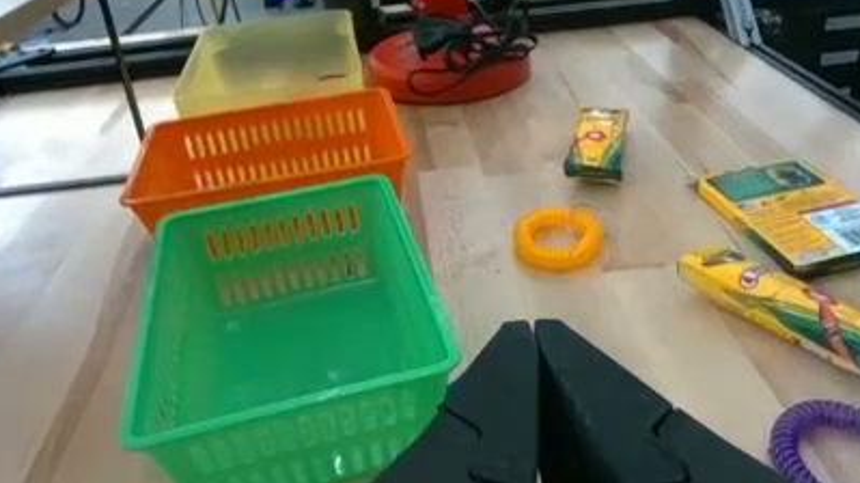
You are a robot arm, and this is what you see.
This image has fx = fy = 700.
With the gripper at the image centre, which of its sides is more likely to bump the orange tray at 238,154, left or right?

left

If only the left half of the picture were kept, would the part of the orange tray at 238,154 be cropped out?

no

